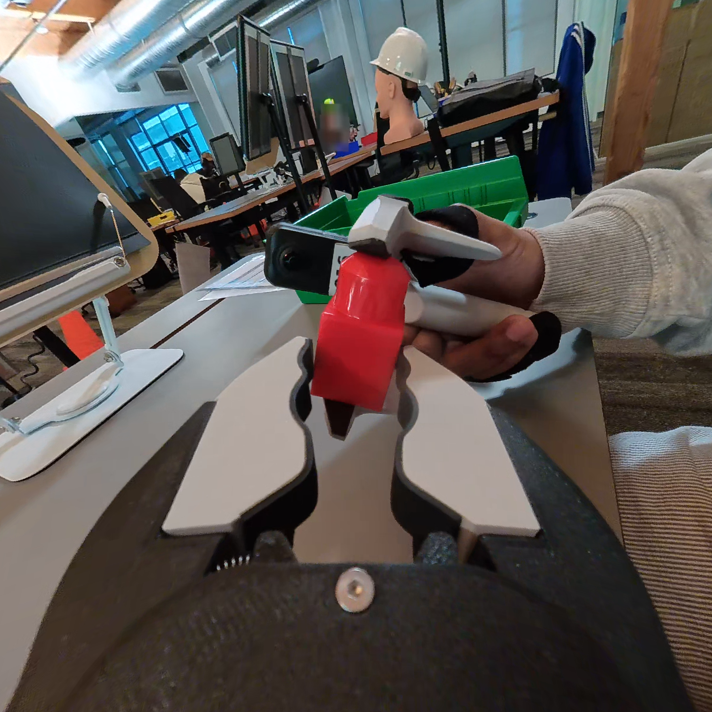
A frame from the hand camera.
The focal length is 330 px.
**What's the 3D distance the spot at (692, 373) to the spot at (25, 162)? In millimeters, please. Spell it out.**
One thousand six hundred twenty-two millimetres

**Distance of the spot at (392, 293) relative to the spot at (688, 134)? In millimeters, please. Spell it out.**
Four thousand seven hundred eleven millimetres

**What's the camera's distance to the spot at (692, 373)? In millimeters, please. Spell it out.**
One thousand forty millimetres

**I need the actual distance from the spot at (700, 42) to the spot at (14, 83), not the on-screen one. In millimeters, please. Spell it out.**
Eight thousand four hundred forty-two millimetres

